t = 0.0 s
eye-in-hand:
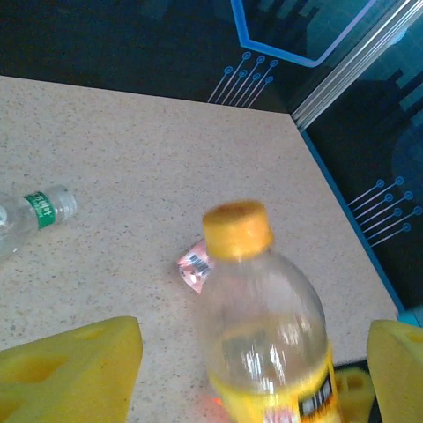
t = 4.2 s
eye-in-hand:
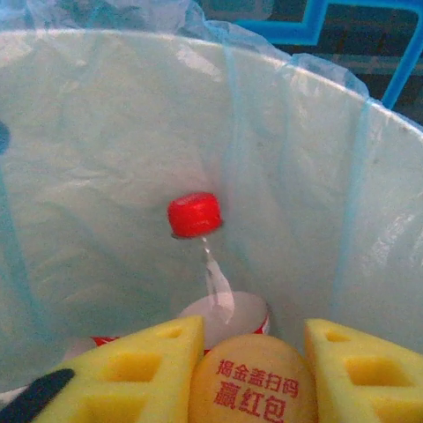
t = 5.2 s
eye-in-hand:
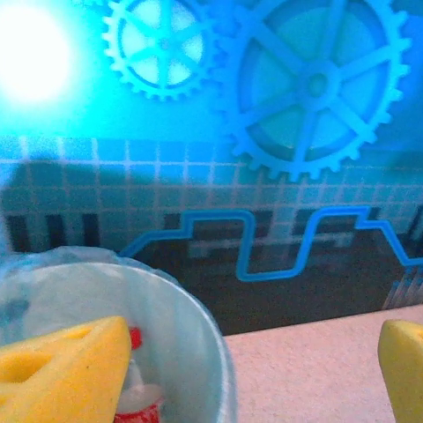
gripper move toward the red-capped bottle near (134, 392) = Left 0.142 m, down 0.306 m, forward 0.194 m
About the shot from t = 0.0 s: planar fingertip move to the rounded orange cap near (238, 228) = Left 0.007 m, up 0.001 m
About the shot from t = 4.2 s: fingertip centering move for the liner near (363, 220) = Right 0.048 m, up 0.001 m
